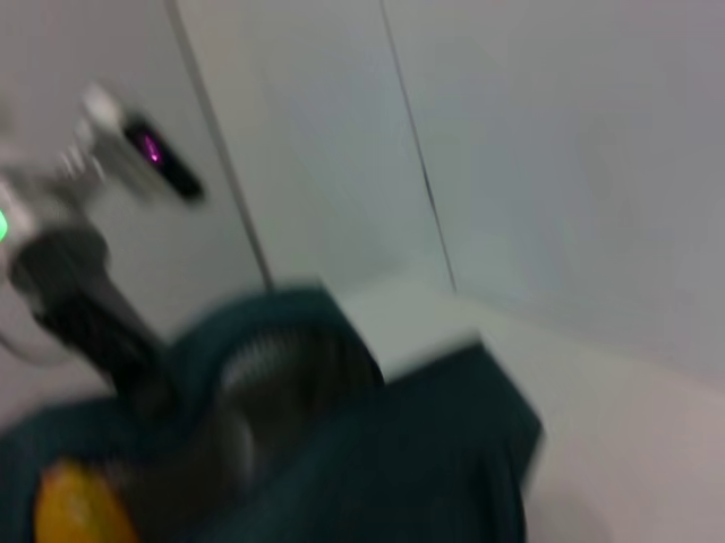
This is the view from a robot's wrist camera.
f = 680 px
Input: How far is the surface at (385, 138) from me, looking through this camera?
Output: 0.73 metres.
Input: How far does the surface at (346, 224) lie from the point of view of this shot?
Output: 0.91 metres.
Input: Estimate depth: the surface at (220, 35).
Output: 1.04 metres.
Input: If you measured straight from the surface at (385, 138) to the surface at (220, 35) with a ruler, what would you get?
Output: 0.45 metres.
